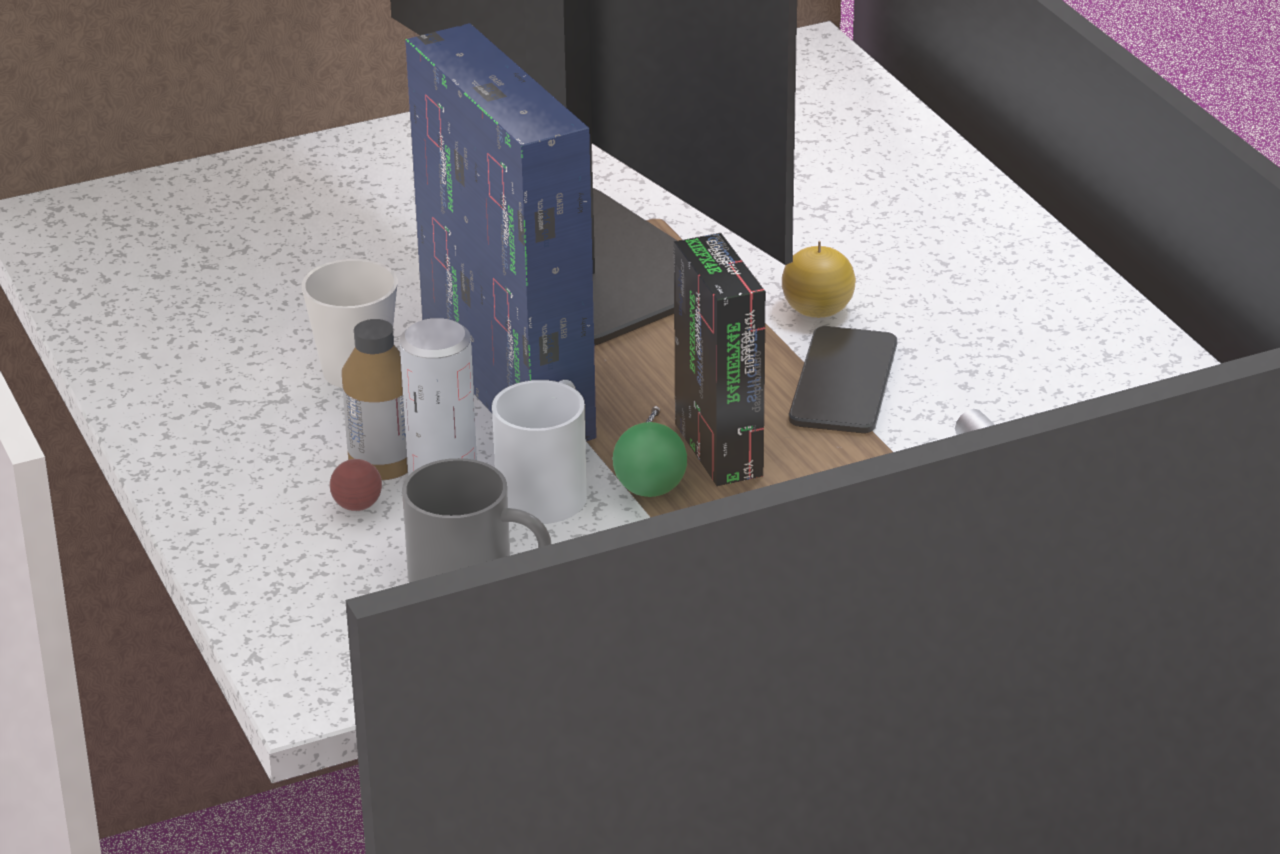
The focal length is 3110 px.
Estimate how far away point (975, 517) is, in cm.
192.5
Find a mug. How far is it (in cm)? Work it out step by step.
Pixel: (541, 448)
Opposite edges: (537, 380), (541, 521)
Apparent span = √((541 − 537)² + (521 − 380)²) = 141 px
Real span ≈ 10.8 cm
Depth = focal length × real span ÷ apparent span = 3110 × 10.8 ÷ 141 = 238.2 cm
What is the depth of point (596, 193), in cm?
274.7
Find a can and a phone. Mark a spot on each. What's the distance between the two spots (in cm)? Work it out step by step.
Can: at (437, 392), depth ≈ 231.7 cm
Phone: at (843, 379), depth ≈ 249.2 cm
Offset across the image ≈ 31.4 cm
Depth offset = 249.2 − 231.7 = 17.5 cm
Total distance = √(offset across the image² + depth offset²) = √(31.4² + 17.5²) = 35.9 cm
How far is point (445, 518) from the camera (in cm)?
222.1
